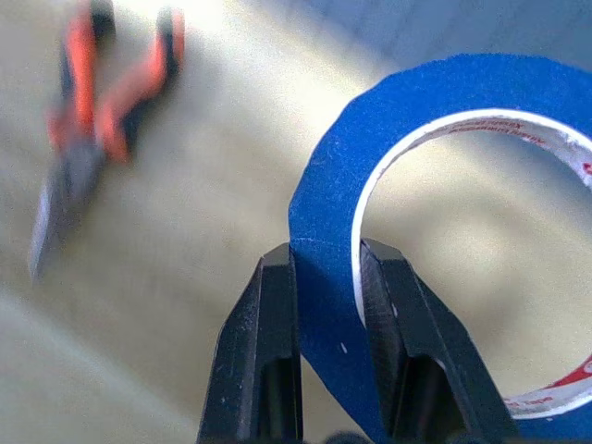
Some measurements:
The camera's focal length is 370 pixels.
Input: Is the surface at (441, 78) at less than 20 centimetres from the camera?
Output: Yes.
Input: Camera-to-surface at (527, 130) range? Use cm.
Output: Roughly 10.2 centimetres.
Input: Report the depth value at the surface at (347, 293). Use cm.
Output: Roughly 8.8 centimetres.
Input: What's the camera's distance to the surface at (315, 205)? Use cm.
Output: Roughly 9.5 centimetres.
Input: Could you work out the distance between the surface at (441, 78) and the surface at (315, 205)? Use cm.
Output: Roughly 4.9 centimetres.
